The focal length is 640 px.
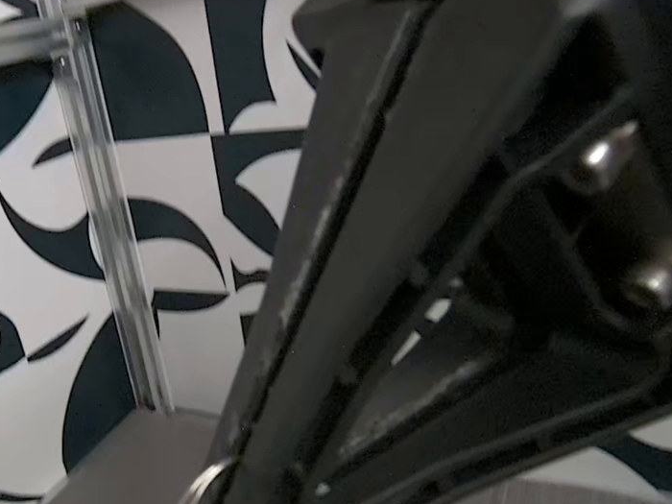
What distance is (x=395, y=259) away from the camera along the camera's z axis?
0.261 feet

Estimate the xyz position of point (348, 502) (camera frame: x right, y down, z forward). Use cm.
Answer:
(0.1, 3.4, 9.2)

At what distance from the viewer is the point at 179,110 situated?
26.50 inches

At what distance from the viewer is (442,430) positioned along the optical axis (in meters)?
0.100

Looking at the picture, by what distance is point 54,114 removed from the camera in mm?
674

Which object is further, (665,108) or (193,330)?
(193,330)

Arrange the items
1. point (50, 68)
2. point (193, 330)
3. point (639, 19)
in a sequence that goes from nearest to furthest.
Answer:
point (639, 19) → point (50, 68) → point (193, 330)

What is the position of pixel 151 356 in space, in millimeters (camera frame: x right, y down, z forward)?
(-236, 124, 783)

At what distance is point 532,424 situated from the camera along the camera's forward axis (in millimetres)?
97

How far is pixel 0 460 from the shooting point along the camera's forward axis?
588 mm

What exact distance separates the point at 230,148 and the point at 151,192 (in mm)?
119

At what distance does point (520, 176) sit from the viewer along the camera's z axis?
7.9cm

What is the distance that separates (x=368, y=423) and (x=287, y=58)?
54.9cm

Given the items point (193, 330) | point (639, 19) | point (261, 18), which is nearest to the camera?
point (639, 19)

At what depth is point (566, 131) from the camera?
0.261ft

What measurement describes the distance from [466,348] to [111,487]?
60.1cm

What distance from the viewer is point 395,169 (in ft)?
0.275

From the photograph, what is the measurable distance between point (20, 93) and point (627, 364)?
2.181ft

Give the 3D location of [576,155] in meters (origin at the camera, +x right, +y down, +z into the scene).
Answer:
(0.025, -0.009, 0.080)

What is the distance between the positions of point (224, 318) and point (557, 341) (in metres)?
0.654

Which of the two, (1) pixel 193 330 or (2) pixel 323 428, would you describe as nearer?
(2) pixel 323 428

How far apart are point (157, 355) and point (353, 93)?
0.746 metres

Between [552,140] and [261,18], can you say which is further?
[261,18]
